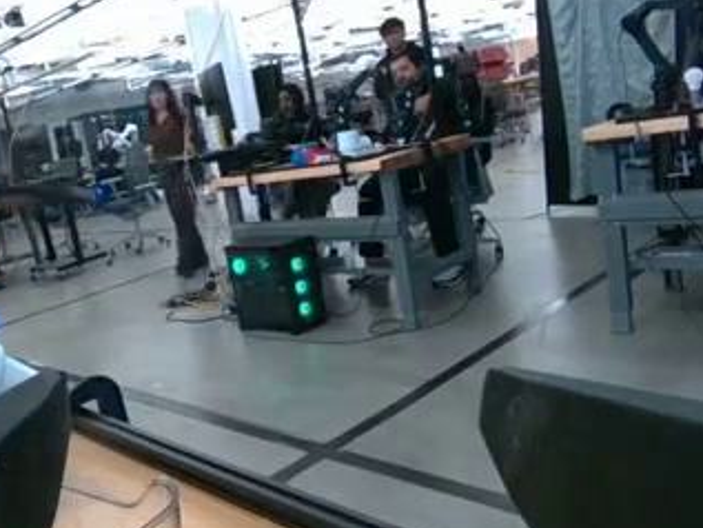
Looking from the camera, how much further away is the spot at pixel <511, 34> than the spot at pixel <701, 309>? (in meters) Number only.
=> 2.30
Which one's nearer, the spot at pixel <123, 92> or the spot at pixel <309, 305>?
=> spot at pixel <309, 305>
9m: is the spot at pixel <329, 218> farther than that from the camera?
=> no
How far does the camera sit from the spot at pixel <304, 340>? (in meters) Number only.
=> 3.62
